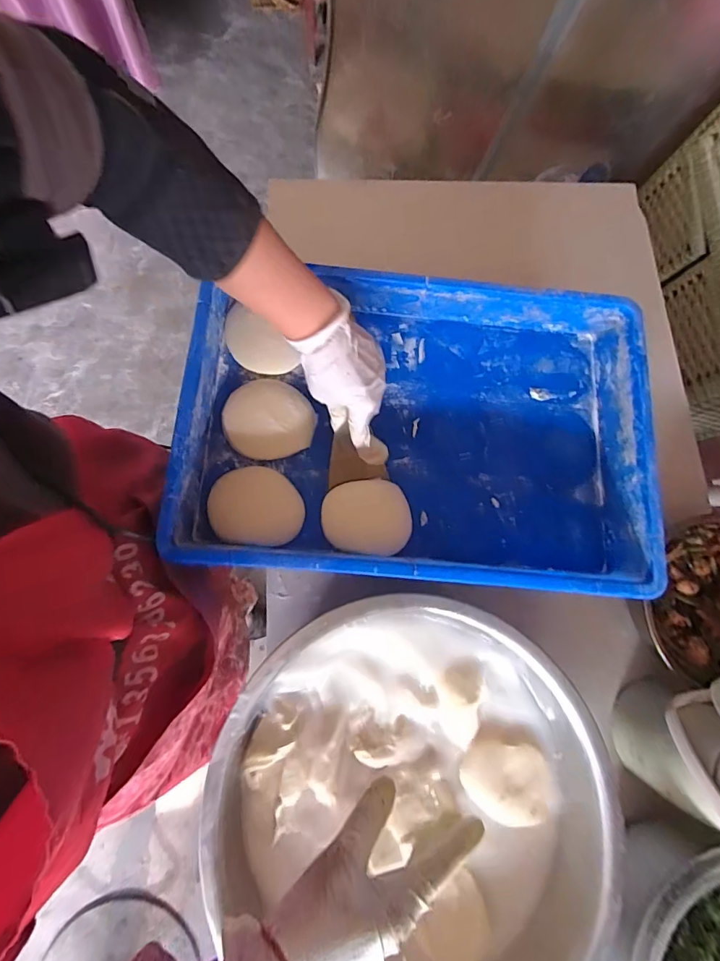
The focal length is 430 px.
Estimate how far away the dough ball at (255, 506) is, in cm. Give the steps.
Endpoints: (206, 507), (304, 507)
Actual size ≈ 10.3 cm
Apparent size = 304 - 206 = 98 px
Distance = focal length * actual size / apparent size = 430 * 10.3 / 98 = 45.2 cm
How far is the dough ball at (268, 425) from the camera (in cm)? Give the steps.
Endpoints: (221, 419), (316, 419)
Actual size ≈ 10.4 cm
Apparent size = 316 - 221 = 95 px
Distance = focal length * actual size / apparent size = 430 * 10.4 / 95 = 47.1 cm
